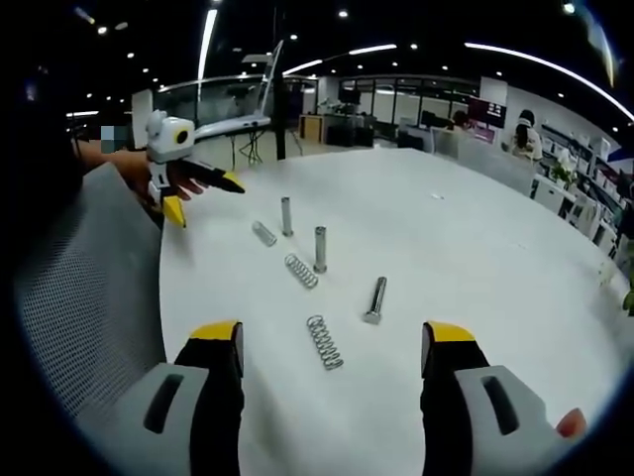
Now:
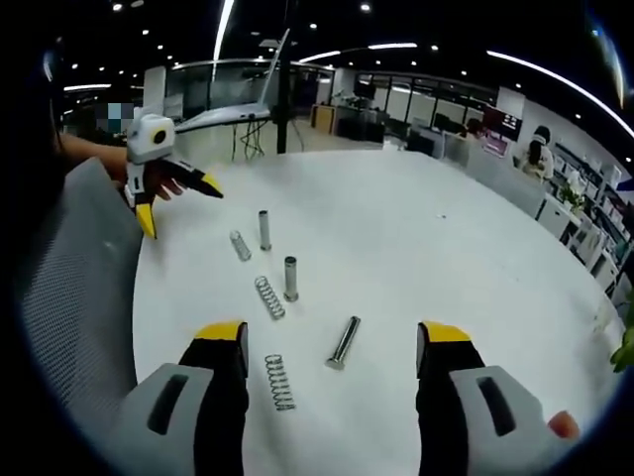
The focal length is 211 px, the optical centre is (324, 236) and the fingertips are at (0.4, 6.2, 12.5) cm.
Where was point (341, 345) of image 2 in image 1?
[376, 299]
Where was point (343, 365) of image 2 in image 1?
[379, 317]
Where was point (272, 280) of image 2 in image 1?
[301, 256]
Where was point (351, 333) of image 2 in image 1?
[381, 290]
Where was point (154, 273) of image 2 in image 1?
[180, 266]
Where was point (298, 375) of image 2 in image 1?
[340, 332]
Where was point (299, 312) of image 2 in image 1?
[330, 280]
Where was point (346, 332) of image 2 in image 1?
[378, 289]
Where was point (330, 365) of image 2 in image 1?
[367, 320]
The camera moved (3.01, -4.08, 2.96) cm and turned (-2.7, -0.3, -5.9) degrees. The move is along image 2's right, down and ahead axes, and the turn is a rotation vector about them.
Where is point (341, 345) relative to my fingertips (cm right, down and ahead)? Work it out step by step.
Same point in image 1: (376, 299)
Lens distortion: too large to triangulate
Estimated depth ≈ 17.8 cm
Right of the camera ≈ 1.6 cm
Down from the camera ≈ 10.2 cm
From the fingertips = (right, down, depth) − fingertips = (1.6, 10.2, 17.8) − (0.4, 6.2, 12.5) = (1.2, 4.0, 5.3) cm
Between the fingers? no
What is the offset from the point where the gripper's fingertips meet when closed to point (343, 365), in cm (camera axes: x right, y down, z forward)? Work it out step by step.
Same point in image 1: (379, 317)
Lens distortion: too large to triangulate
Estimated depth ≈ 16.2 cm
Right of the camera ≈ 1.7 cm
Down from the camera ≈ 11.5 cm
From the fingertips = (right, down, depth) − fingertips = (1.7, 11.5, 16.2) − (0.4, 6.2, 12.5) = (1.3, 5.3, 3.7) cm
Between the fingers? no
